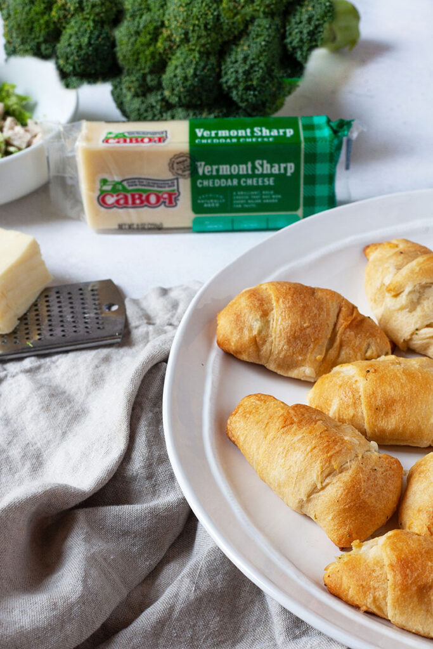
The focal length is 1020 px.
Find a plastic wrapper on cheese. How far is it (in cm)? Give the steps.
Position in the image: (207, 172)
Edge pixels: (54, 172), (336, 162)
Apparent size = sqrt((336 - 54)^2 + (172 - 162)^2) = 282 px
True size: about 15.3 cm
Depth = focal length * true size / apparent size = 1020 * 15.3 / 282 = 55.3 cm
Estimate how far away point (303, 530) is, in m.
0.401
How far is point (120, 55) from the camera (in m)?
0.608
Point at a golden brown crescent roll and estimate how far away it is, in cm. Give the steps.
Position in the image: (317, 465)
Edge pixels: (236, 408), (388, 516)
Apparent size = sqrt((388 - 236)^2 + (516 - 408)^2) = 186 px
True size: about 7.3 cm
Depth = focal length * true size / apparent size = 1020 * 7.3 / 186 = 40.0 cm
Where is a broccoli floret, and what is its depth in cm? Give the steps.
Position in the image: (256, 70)
Edge pixels: (251, 113), (263, 18)
Apparent size = sqrt((263 - 251)^2 + (113 - 18)^2) = 96 px
True size: about 5.6 cm
Depth = focal length * true size / apparent size = 1020 * 5.6 / 96 = 59.5 cm
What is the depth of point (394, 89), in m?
0.678
